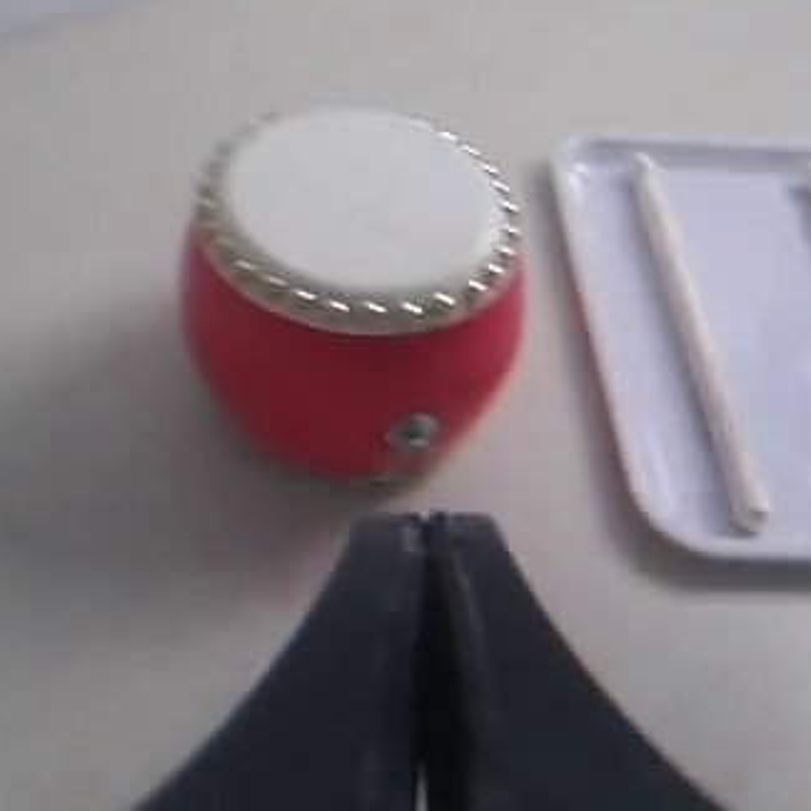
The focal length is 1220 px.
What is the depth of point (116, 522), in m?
0.470
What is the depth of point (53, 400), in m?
0.508
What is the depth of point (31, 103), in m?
0.644
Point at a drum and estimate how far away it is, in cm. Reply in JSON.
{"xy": [348, 270], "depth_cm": 42.9}
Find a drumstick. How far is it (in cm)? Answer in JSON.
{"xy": [747, 500], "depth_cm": 51.3}
